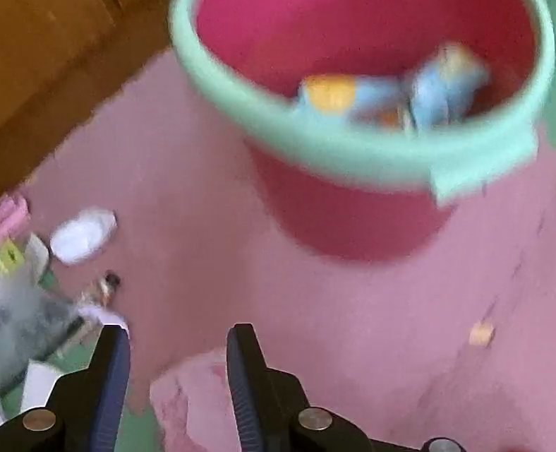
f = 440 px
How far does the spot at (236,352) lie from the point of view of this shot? 10.8 cm.
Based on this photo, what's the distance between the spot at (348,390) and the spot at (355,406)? 1.7 cm.
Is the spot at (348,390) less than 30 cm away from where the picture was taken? Nope.
